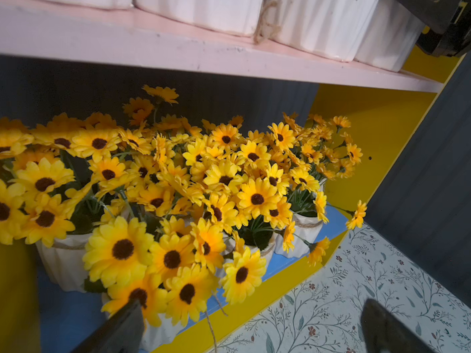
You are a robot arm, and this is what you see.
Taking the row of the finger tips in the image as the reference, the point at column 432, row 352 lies below it.
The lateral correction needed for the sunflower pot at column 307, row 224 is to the right.
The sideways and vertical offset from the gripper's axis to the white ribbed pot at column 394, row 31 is 134 mm right and 112 mm up.
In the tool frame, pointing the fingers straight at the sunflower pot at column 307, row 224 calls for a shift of 81 mm right and 105 mm down.
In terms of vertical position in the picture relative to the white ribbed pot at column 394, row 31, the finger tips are further down.
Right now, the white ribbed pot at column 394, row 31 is 253 mm from the gripper tips.
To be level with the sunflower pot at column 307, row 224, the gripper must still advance 198 mm.
